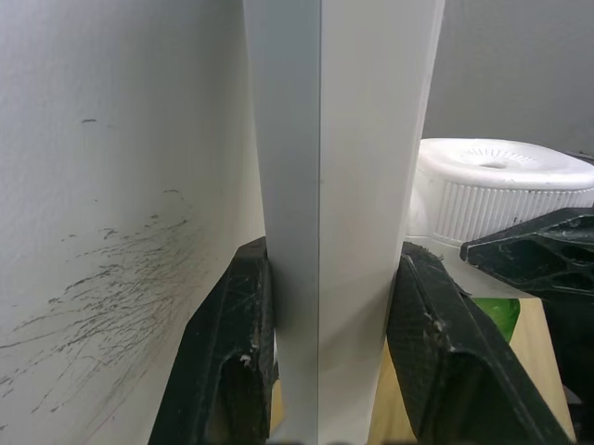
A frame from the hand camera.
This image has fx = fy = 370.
how far away is the point at (17, 319) from the camera in this shot about 7.2 centimetres
Please report the distance between the lens and the point at (412, 258). about 8.0 centimetres
Which object has the greater depth, the point at (368, 274) or the point at (563, 196)? the point at (563, 196)
The point at (283, 275) from the point at (412, 258), distance? about 2.8 centimetres
Find the distance between the point at (283, 275) and the camera. about 7.8 centimetres
